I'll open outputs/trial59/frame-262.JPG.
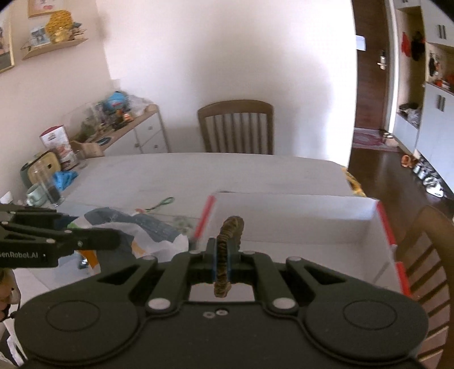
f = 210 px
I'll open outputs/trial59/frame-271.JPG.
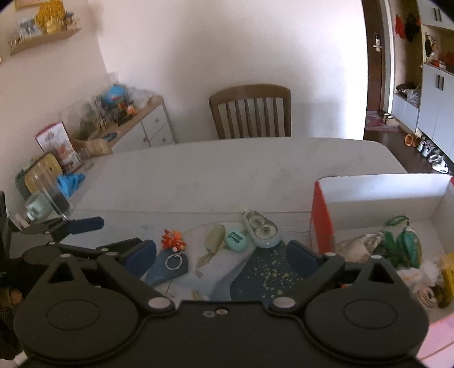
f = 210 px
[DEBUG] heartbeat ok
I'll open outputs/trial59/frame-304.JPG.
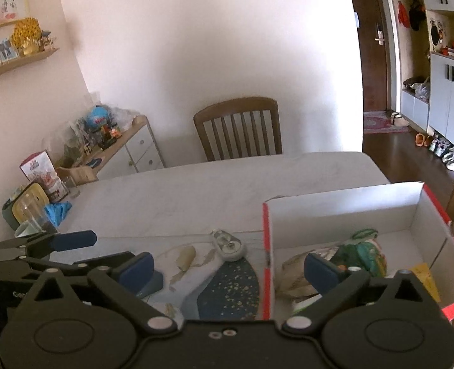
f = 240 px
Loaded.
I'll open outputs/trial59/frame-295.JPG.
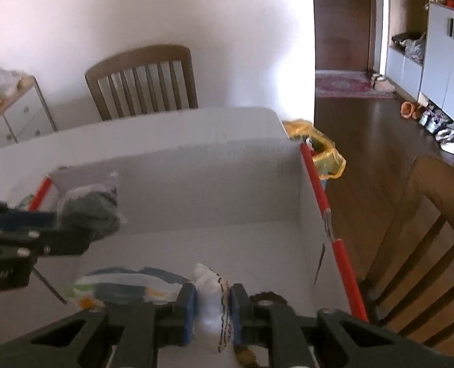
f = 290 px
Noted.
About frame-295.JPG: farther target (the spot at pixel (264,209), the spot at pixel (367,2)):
the spot at pixel (367,2)
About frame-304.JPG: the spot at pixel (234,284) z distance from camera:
14.4 inches
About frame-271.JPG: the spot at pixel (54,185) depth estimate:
18.4 inches
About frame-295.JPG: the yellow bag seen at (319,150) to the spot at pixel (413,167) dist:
33.7 inches
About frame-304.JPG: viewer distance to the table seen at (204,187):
24.7 inches
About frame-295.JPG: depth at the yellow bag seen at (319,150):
49.6 inches
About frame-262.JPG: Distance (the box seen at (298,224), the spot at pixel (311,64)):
41.6 inches
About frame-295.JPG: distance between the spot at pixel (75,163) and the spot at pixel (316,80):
98.3 inches
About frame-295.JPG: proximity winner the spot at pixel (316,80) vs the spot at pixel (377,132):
the spot at pixel (377,132)
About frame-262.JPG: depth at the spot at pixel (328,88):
39.9 inches
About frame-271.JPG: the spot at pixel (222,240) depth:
13.4 inches
